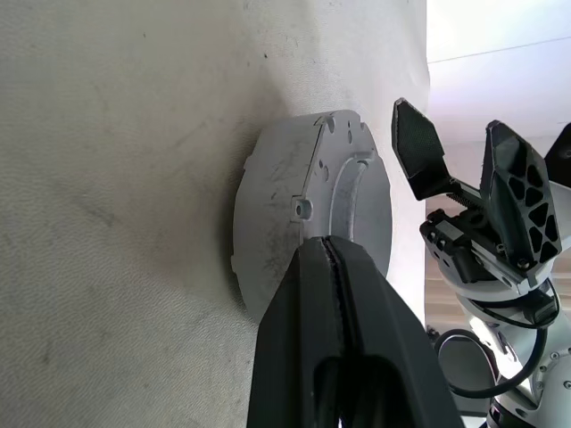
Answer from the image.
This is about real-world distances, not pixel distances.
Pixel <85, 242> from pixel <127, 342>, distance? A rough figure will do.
1 inch

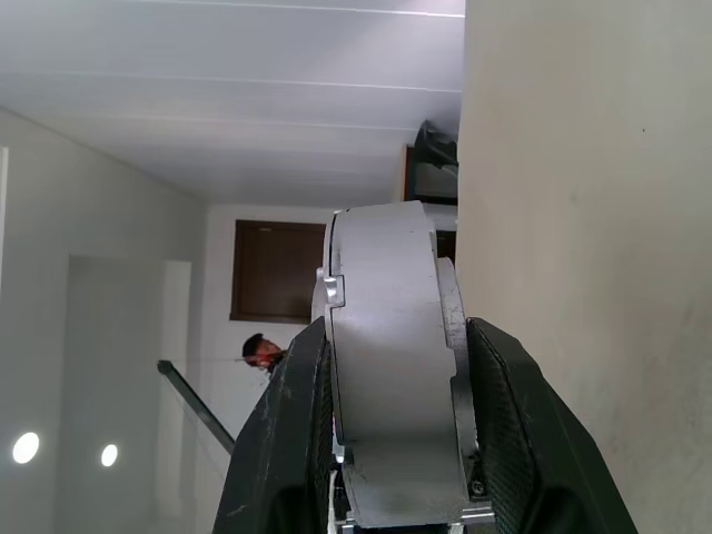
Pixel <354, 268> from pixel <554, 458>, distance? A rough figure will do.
2 inches

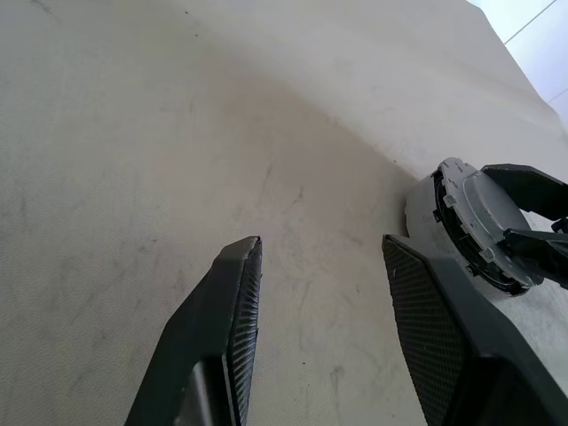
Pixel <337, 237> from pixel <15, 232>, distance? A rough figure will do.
6 inches

